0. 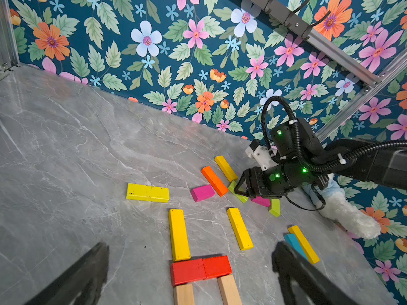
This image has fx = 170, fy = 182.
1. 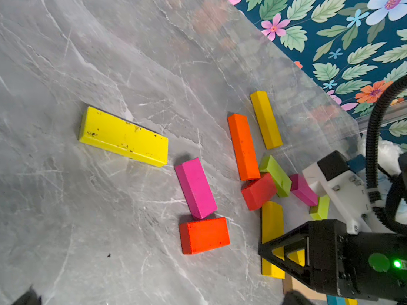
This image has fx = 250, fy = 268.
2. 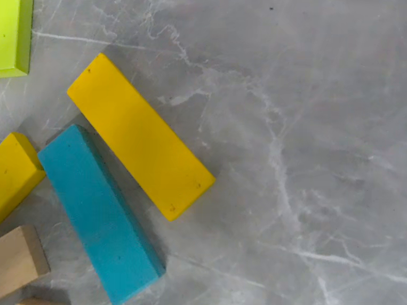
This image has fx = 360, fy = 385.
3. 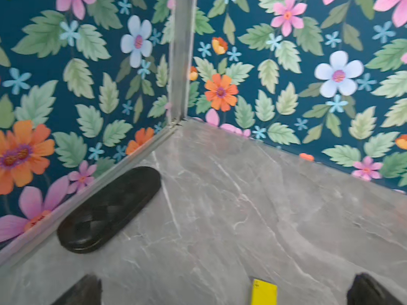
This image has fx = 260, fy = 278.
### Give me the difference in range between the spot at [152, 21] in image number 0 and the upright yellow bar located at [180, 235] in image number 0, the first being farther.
5.7 inches.

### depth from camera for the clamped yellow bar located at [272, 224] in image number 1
Around 13.8 inches.

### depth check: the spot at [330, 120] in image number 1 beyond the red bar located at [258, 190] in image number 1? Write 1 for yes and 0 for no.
1

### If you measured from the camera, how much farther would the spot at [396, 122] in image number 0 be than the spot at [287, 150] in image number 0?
Just about 10.8 inches.

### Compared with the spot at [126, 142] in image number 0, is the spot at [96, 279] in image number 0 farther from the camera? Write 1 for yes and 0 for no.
0

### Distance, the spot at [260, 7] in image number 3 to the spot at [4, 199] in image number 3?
About 20.1 inches apart.

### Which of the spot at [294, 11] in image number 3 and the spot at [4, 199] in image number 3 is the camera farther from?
The more distant is the spot at [294, 11] in image number 3.

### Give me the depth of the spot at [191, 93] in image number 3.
Close to 26.0 inches.

